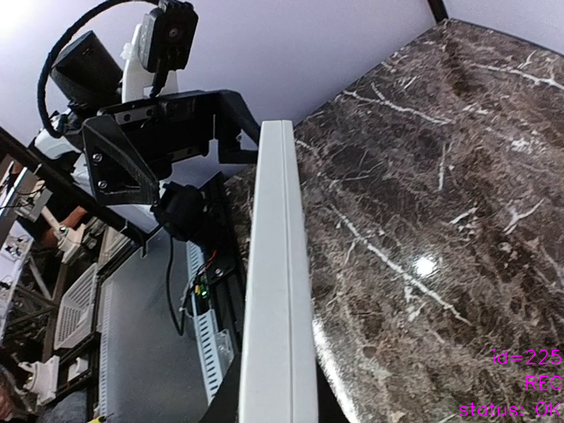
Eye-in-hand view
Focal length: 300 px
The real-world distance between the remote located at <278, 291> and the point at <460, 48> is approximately 665 mm.
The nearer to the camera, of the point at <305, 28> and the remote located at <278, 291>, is the remote located at <278, 291>.
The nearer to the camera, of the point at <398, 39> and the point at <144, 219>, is the point at <398, 39>.
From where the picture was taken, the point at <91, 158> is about 182 mm away.
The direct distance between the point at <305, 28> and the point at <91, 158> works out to 558 mm.
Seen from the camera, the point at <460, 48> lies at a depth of 478 mm.
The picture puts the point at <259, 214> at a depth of 88 mm.
